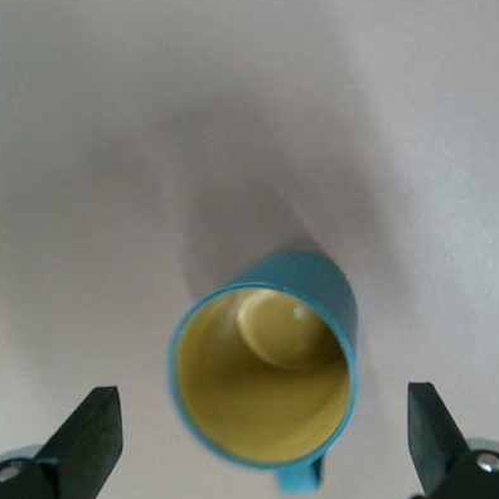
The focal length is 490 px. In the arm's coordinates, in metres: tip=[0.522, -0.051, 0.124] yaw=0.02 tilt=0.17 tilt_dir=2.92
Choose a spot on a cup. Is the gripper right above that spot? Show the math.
Cup: pixel (261, 358)
Spot straight below the gripper: (310, 303)
Offset right in the image ≈ -0.028 m
Offset up in the image ≈ -0.031 m
Image right, in the arm's axes = (cos(yaw), sin(yaw)) = (cos(0.02), sin(0.02)) = (1.000, 0.020)
Image up, in the arm's axes = (-sin(yaw), cos(yaw)) = (-0.020, 1.000)
Move = offset right × image right + offset up × image up = -0.028 × (1.000, 0.020) + (-0.031) × (-0.020, 1.000) = (-0.027, -0.032) m
Goal = tip + move = (0.522, -0.051) + (-0.027, -0.032) = (0.495, -0.083) m
Length of the move = √((-0.027)² + (-0.032)²) = 0.042 m
Lined up (within 0.02 m)? 0.042 ≥ 0.02, so no
